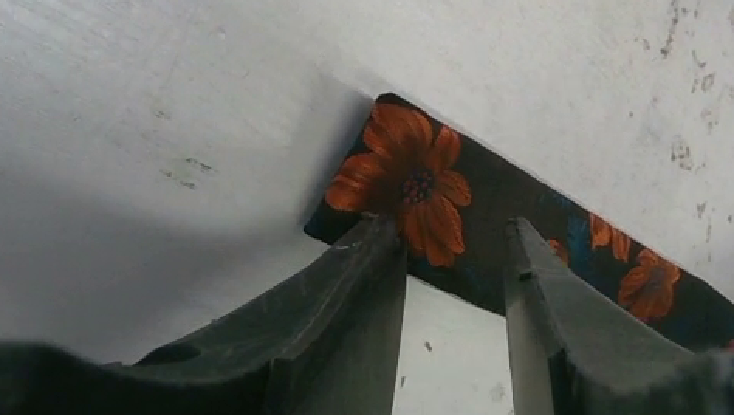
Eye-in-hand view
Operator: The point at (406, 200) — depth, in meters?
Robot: 0.167 meters
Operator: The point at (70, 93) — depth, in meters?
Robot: 0.122 meters
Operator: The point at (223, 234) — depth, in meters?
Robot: 0.146 meters
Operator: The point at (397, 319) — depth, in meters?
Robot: 0.139 meters
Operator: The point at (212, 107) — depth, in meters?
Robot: 0.137 meters
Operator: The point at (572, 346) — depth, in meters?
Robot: 0.075 meters
